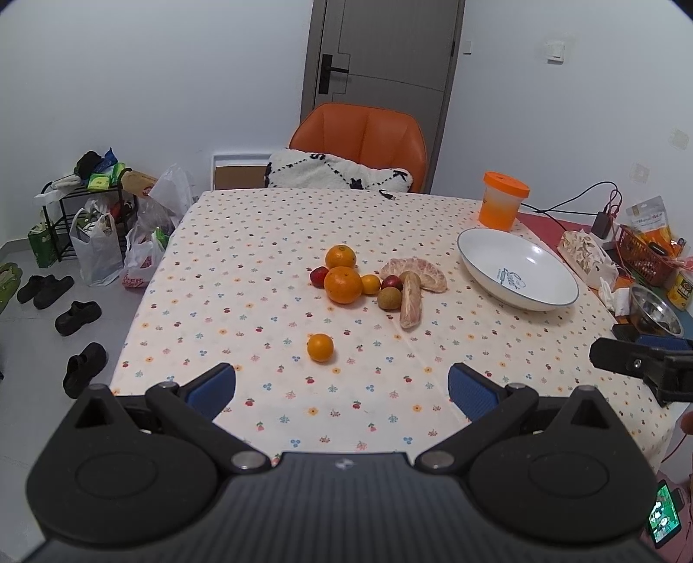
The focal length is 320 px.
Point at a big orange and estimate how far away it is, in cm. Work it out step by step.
Location: (342, 282)
Edge pixels: (324, 285), (362, 285)
Apparent size = 362 − 324 = 38 px
Physical size ≈ 4.1 cm
Depth = focal length × physical size / apparent size = 320 × 4.1 / 38 = 34.5 cm
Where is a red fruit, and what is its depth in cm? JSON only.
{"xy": [318, 274], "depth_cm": 37.5}
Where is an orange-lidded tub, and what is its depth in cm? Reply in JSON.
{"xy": [503, 196], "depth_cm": 56.8}
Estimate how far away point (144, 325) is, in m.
0.293
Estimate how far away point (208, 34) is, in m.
1.178
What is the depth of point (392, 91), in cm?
159.5
